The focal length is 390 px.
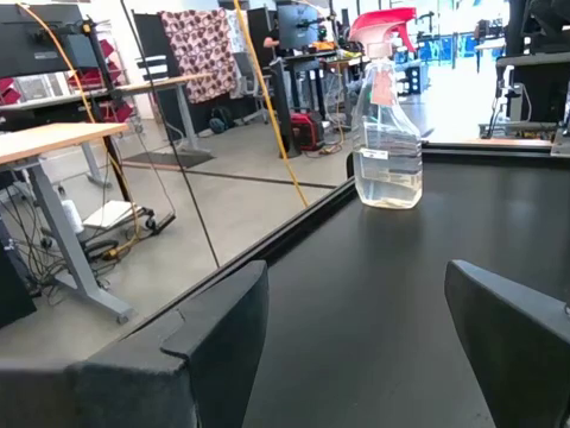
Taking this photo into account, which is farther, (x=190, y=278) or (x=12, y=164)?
(x=190, y=278)

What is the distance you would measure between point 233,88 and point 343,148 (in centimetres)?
253.2

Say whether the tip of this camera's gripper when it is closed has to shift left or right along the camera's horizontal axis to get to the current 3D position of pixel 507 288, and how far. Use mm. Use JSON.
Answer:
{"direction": "right", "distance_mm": 28}

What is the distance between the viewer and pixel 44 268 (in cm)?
238.9

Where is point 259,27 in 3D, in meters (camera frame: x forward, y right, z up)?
(3.776, -0.240, 1.801)

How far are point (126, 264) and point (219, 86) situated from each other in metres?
3.816

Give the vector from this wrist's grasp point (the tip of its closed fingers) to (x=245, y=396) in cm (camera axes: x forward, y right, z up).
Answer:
(-1.9, -3.0, -2.1)

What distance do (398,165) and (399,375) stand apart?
12.96 inches

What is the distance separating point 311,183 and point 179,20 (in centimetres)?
311.2

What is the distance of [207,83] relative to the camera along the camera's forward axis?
5.455 metres

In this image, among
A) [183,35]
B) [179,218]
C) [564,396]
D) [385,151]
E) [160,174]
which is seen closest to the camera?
[564,396]

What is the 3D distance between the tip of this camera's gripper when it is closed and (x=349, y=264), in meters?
0.356

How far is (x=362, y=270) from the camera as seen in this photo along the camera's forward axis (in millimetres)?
440

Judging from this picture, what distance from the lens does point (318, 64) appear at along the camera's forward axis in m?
4.108

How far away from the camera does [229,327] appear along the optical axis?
0.254 ft

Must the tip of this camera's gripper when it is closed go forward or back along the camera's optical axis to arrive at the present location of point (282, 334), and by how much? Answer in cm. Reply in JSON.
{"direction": "forward", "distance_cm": 25.4}

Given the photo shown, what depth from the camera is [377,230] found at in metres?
0.525

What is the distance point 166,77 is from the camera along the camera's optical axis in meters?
4.734

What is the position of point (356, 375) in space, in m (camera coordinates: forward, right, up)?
(0.300, 0.057, -0.128)

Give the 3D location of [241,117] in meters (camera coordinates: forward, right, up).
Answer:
(6.184, -0.669, 1.526)

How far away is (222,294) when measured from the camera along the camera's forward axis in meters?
0.085

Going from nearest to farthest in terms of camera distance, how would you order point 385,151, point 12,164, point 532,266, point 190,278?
1. point 532,266
2. point 385,151
3. point 12,164
4. point 190,278

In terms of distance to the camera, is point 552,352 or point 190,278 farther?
point 190,278

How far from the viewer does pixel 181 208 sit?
3.195 meters

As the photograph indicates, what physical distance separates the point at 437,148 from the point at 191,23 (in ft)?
16.858

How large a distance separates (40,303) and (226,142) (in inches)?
137.90
